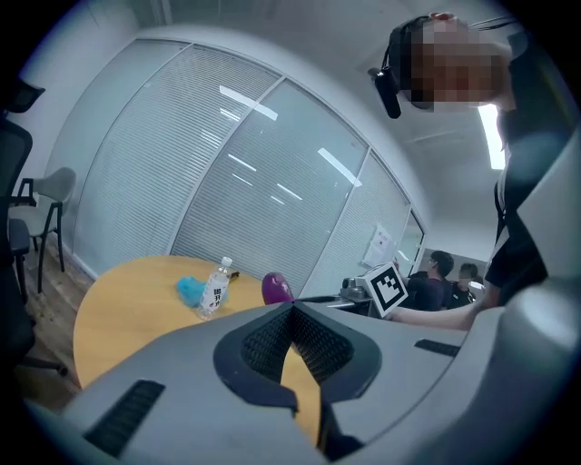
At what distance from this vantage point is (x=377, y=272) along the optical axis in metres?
0.19

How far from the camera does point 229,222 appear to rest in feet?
2.99

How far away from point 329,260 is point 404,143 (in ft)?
6.72

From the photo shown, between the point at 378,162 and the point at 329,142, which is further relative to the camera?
the point at 378,162

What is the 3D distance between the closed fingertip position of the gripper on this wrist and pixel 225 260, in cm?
35.5

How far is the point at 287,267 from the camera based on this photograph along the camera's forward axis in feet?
3.60

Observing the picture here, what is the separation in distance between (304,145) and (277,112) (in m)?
0.36

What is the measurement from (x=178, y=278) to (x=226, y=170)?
736mm

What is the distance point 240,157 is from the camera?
872 mm

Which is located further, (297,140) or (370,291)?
(297,140)

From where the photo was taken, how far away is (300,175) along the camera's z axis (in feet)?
3.39

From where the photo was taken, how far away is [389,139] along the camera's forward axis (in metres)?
1.36

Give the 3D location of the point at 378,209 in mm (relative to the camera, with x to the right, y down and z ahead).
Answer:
(973, -261, 1376)

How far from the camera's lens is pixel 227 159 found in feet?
2.78

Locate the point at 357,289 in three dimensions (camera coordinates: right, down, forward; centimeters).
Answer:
(11.2, 9.7, 21.1)

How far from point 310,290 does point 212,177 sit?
1.22 metres

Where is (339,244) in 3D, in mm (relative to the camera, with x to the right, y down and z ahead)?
(450, 114, 1243)

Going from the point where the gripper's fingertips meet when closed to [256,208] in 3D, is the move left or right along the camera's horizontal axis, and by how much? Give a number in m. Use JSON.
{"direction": "left", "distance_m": 0.257}

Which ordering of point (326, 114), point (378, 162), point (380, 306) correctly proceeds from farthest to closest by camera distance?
1. point (378, 162)
2. point (326, 114)
3. point (380, 306)

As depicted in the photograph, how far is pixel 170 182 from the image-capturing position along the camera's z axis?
73.3cm

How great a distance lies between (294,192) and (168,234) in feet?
3.23

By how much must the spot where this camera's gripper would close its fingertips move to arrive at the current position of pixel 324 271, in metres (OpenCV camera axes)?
(0.303, 0.305, 1.118)

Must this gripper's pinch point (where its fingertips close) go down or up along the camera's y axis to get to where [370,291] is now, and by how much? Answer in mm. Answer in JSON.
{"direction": "down", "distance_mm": 36}

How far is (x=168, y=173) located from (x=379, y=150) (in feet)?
6.79

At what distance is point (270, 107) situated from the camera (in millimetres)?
876

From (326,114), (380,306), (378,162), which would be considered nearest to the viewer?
(380,306)
